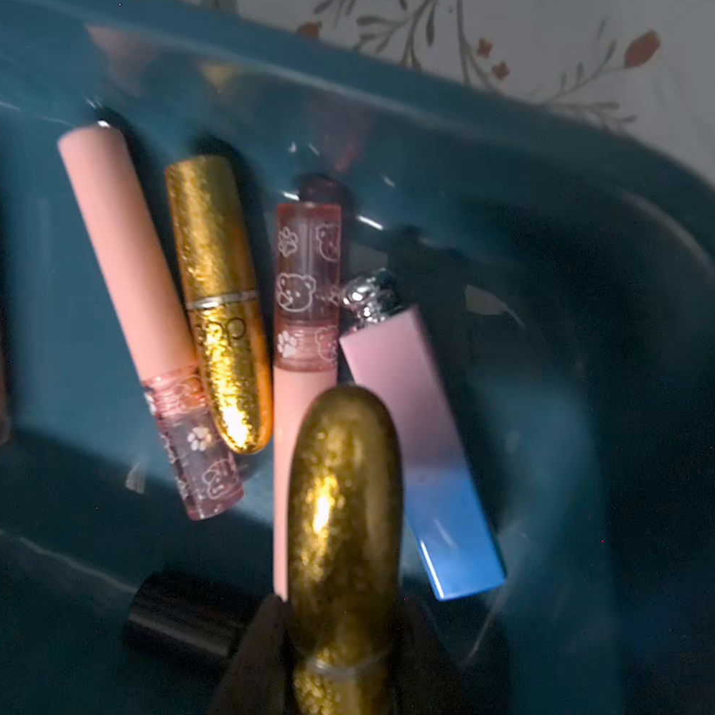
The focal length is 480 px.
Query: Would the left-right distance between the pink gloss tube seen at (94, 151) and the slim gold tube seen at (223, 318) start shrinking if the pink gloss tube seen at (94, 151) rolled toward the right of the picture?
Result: Yes.
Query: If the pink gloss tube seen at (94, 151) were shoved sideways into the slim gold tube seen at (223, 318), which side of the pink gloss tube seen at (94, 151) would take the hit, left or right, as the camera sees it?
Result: Right.
